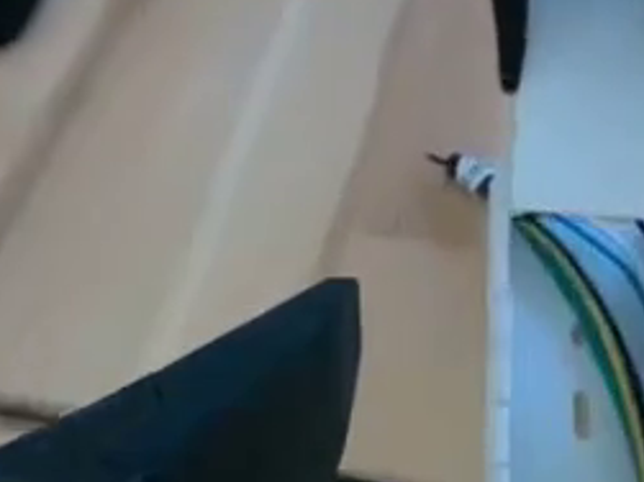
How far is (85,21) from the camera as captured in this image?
0.387m

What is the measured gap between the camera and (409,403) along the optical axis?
0.880ft

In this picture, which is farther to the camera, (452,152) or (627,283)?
(452,152)

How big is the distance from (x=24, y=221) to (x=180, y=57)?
0.089 m

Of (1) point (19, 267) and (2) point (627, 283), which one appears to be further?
(1) point (19, 267)

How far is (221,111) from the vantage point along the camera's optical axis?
346 millimetres

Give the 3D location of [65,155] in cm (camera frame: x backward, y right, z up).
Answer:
(-35.0, -9.6, 3.4)

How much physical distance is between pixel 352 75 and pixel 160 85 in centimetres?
7.9

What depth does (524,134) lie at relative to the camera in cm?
22.1

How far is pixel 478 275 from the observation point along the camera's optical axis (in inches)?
11.21

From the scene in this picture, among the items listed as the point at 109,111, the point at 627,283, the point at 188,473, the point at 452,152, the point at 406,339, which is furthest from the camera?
the point at 109,111

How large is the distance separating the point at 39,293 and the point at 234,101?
10.0 cm

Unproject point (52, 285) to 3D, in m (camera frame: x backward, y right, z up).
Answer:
(-0.320, -0.091, -0.015)

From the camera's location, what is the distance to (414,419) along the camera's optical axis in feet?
0.871

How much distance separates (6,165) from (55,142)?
1.9 cm

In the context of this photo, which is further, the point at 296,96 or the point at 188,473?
the point at 296,96

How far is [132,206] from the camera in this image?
33.1 centimetres

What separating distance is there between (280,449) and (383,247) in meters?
0.220

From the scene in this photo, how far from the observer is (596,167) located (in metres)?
0.215

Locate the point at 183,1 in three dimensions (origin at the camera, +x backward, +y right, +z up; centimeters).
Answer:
(-38.3, -5.9, 10.6)

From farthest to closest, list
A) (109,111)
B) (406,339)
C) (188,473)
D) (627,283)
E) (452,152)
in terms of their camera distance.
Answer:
1. (109,111)
2. (452,152)
3. (406,339)
4. (627,283)
5. (188,473)

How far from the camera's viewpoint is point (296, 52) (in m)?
0.354

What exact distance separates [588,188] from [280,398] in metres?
0.156
